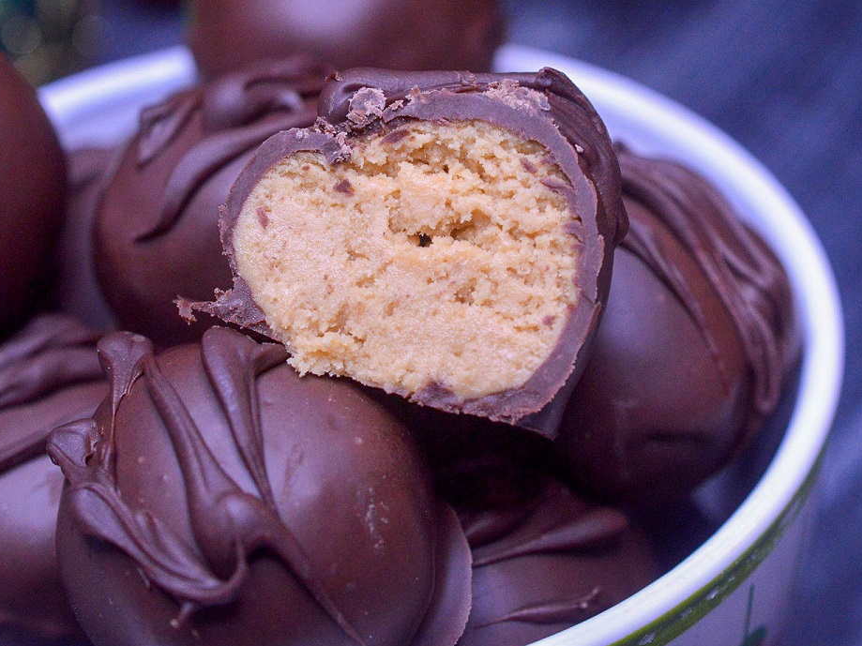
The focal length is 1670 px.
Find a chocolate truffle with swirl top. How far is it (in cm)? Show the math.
Pixel: (433, 238)
Opposite edges: (224, 238), (619, 238)
Size in the image = 619 - 224 = 395 px
Actual size ≈ 3.2 cm
Depth = focal length × actual size / size in the image = 1670 × 3.2 / 395 = 13.5 cm
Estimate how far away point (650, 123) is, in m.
0.178
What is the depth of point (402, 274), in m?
0.136
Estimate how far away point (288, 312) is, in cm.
13.6
